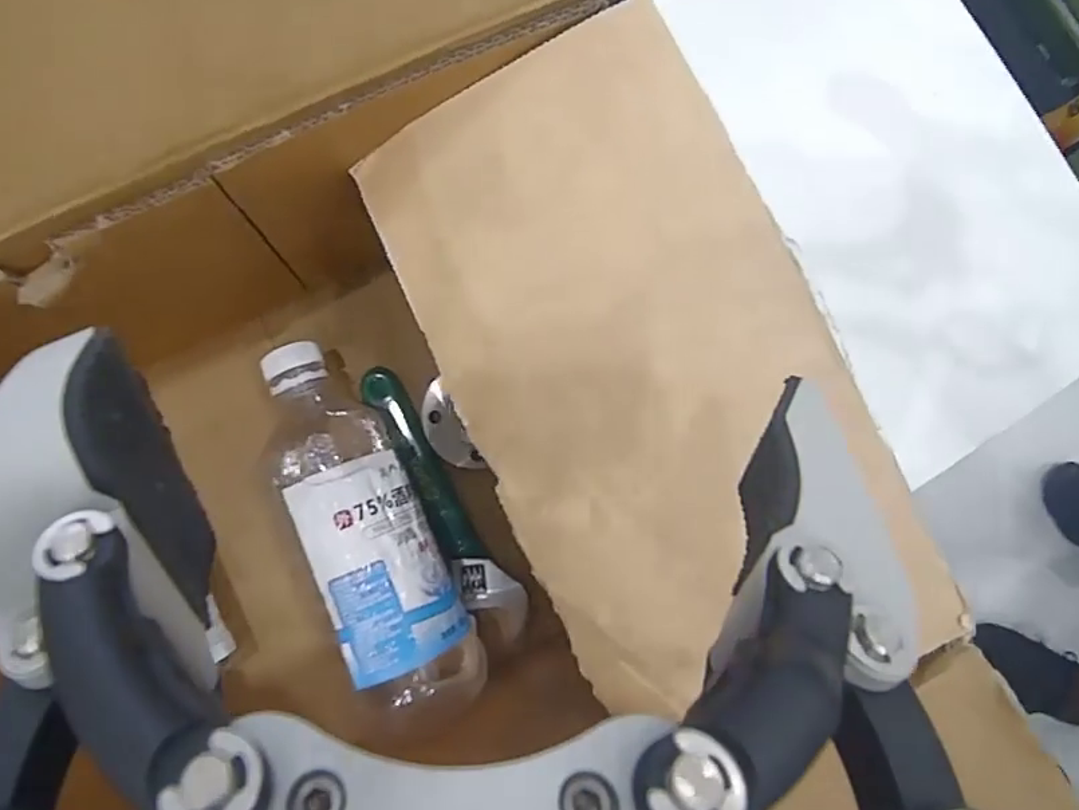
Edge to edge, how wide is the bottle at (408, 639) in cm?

Roughly 5.4 centimeters

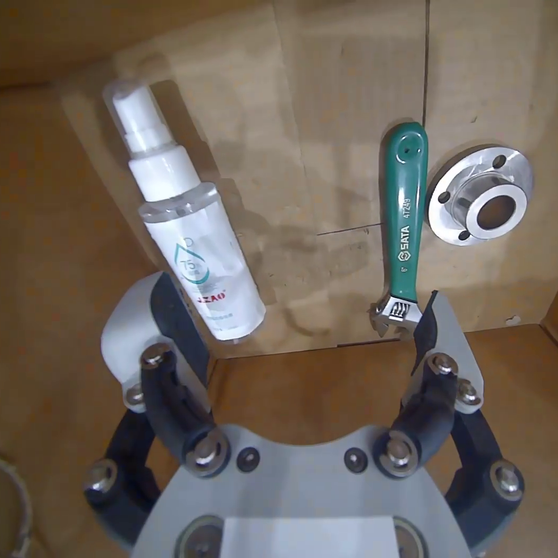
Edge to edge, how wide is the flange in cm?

Roughly 5.7 centimeters

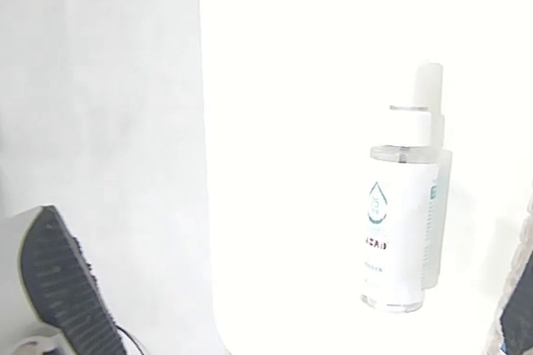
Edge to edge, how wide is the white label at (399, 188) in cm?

Roughly 3.5 centimeters

